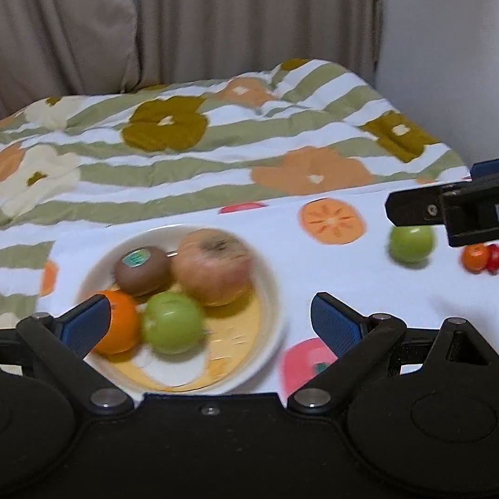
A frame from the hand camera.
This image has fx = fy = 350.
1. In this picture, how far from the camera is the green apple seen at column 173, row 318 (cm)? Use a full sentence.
Along the camera's viewing axis, the green apple seen at column 173, row 318 is 26.7 centimeters out.
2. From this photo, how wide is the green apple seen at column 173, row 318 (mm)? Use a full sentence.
The physical width of the green apple seen at column 173, row 318 comes out to 50 millimeters.
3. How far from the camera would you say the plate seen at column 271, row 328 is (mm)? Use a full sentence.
From where the picture was taken, the plate seen at column 271, row 328 is about 278 millimeters away.
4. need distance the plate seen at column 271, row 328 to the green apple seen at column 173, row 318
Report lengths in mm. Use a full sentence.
The green apple seen at column 173, row 318 lies at a distance from the plate seen at column 271, row 328 of about 82 millimeters.
